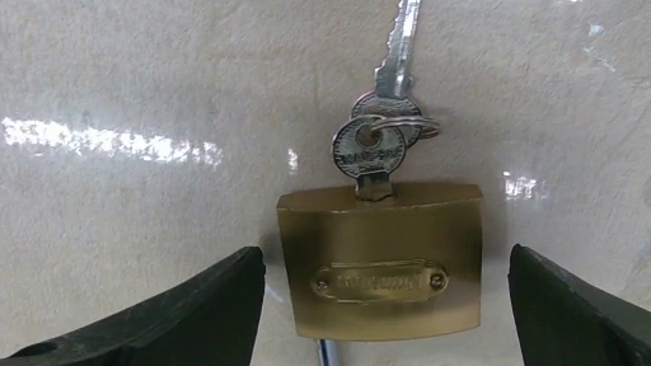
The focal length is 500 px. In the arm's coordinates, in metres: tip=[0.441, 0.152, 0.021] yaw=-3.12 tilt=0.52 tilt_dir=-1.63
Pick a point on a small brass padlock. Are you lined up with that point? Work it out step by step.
Small brass padlock: pixel (384, 259)
Spot straight below the gripper: (385, 258)
Error right in the image ≈ -0.001 m
Error up in the image ≈ 0.005 m
Image right, in the arm's axes = (cos(yaw), sin(yaw)) = (cos(-3.12), sin(-3.12)) = (-1.000, -0.022)
Image up, in the arm's axes = (-sin(yaw), cos(yaw)) = (0.022, -1.000)
Move = error right × image right + error up × image up = -0.001 × (-1.000, -0.022) + 0.005 × (0.022, -1.000) = (0.001, -0.005) m
Target = tip + move = (0.441, 0.152) + (0.001, -0.005) = (0.442, 0.147) m
Length of the move = √(0.001² + (-0.005)²) = 0.005 m
Lined up (within 0.02 m)? 0.005 < 0.02, so yes
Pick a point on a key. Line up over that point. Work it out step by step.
Key: pixel (368, 155)
Spot straight below the gripper: (385, 258)
Error right in the image ≈ -0.005 m
Error up in the image ≈ 0.033 m
Image right, in the arm's axes = (cos(yaw), sin(yaw)) = (cos(-3.12), sin(-3.12)) = (-1.000, -0.022)
Image up, in the arm's axes = (-sin(yaw), cos(yaw)) = (0.022, -1.000)
Move = error right × image right + error up × image up = -0.005 × (-1.000, -0.022) + 0.033 × (0.022, -1.000) = (0.006, -0.033) m
Target = tip + move = (0.441, 0.152) + (0.006, -0.033) = (0.447, 0.119) m
Length of the move = √(0.006² + (-0.033)²) = 0.034 m
Lined up before moving (within 0.02 m)? 0.034 ≥ 0.02, so no
